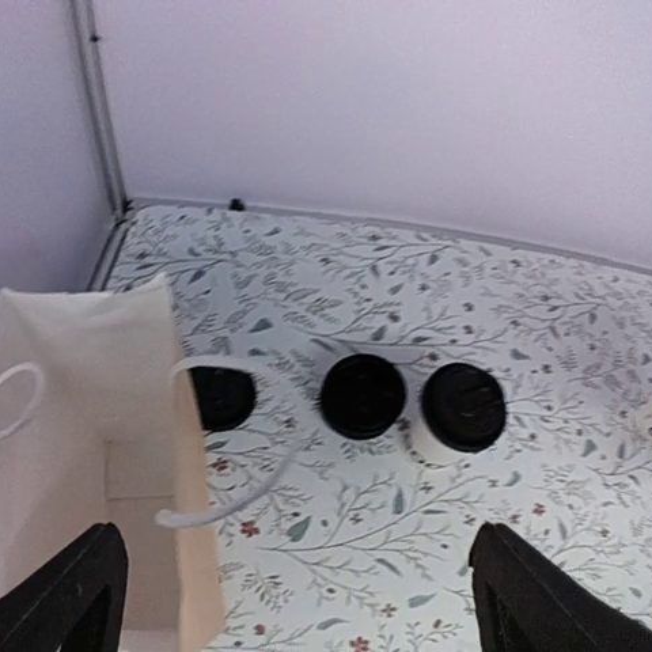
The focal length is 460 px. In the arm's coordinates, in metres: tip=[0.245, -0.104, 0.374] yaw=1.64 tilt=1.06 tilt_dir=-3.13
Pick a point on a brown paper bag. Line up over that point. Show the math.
Brown paper bag: at (86, 476)
Where the gripper would land: (260, 591)
Error right in the picture ~ -0.168 m
Error up in the picture ~ 0.092 m
Picture right, in the arm's axes = (cos(yaw), sin(yaw)) = (cos(1.64), sin(1.64)) = (-0.069, 0.998)
Picture up, in the arm's axes = (-sin(yaw), cos(yaw)) = (-0.998, -0.069)
Move = error right * picture right + error up * picture up = -0.168 * (-0.069, 0.998) + 0.092 * (-0.998, -0.069) = (-0.080, -0.174) m
Target = tip + move = (0.245, -0.104) + (-0.080, -0.174) = (0.165, -0.278) m
Distance to move = sqrt((-0.080)**2 + (-0.174)**2) = 0.192 m
Already lined up (within 0.02 m)? 0.192 >= 0.02, so no
